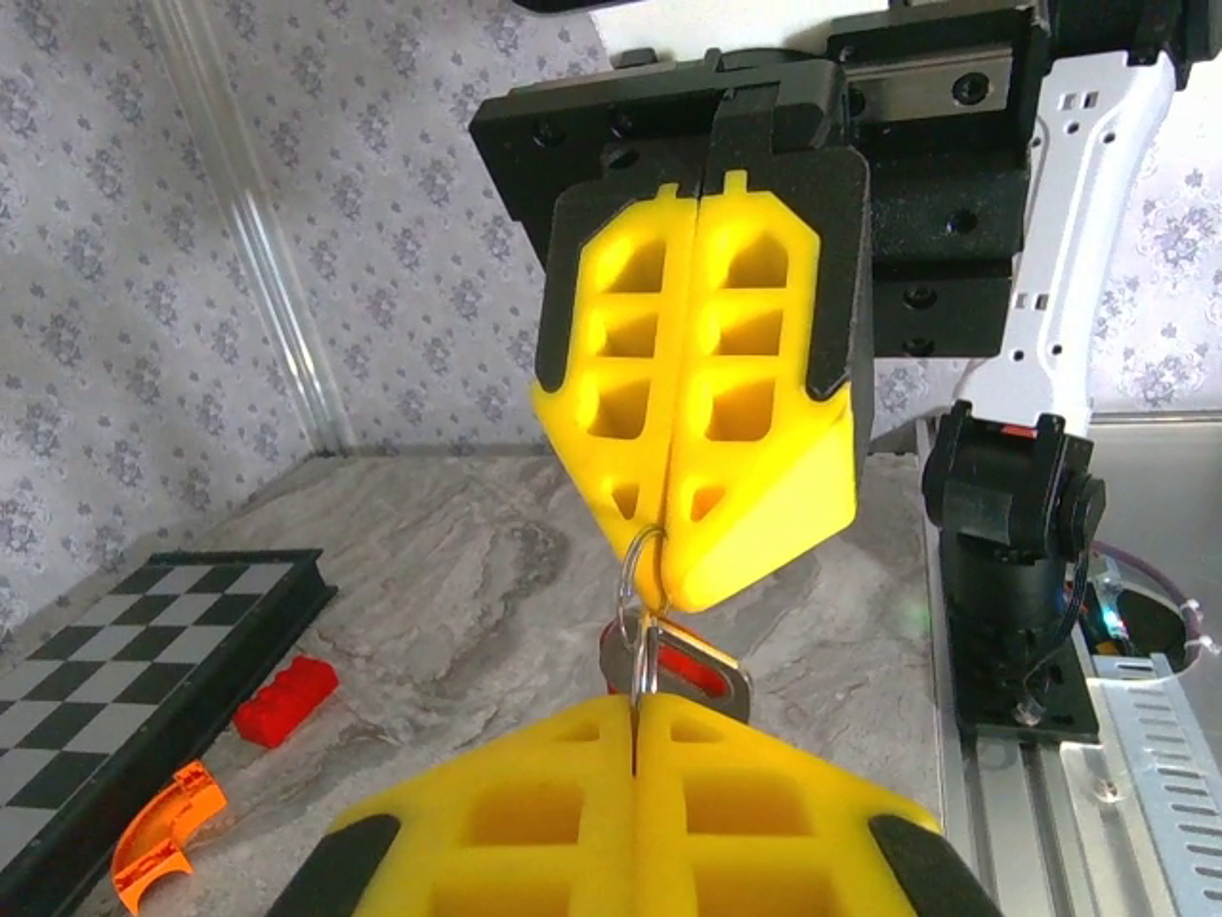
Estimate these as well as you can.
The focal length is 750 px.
required jaw opening for the red block	33 mm
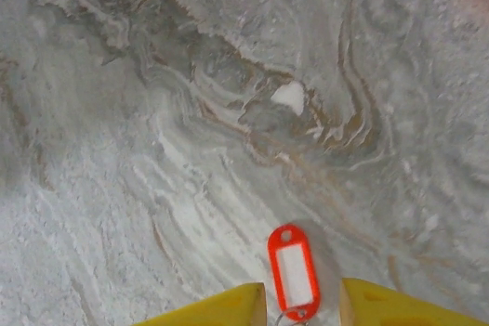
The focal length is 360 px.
required jaw opening for the red oblong tag	22 mm
